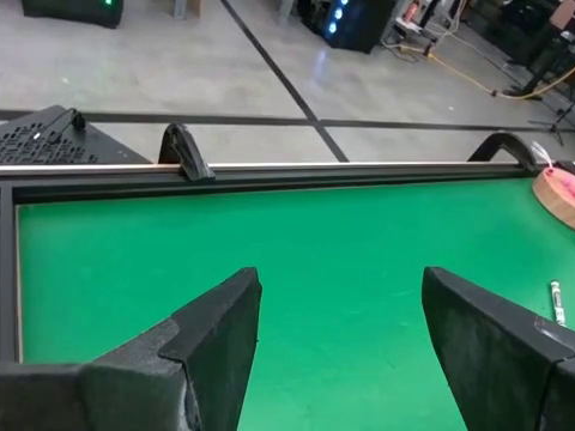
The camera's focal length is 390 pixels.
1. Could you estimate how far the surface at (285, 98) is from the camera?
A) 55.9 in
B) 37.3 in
A
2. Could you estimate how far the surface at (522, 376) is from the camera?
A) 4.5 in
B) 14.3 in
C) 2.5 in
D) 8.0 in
C
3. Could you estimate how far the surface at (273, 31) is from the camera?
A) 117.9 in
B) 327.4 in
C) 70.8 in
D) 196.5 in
C
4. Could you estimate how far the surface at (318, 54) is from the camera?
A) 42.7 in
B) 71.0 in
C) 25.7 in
B
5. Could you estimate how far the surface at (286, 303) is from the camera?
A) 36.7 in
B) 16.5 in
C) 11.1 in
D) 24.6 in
C
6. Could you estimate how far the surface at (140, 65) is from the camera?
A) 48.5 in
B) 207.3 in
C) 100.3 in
A
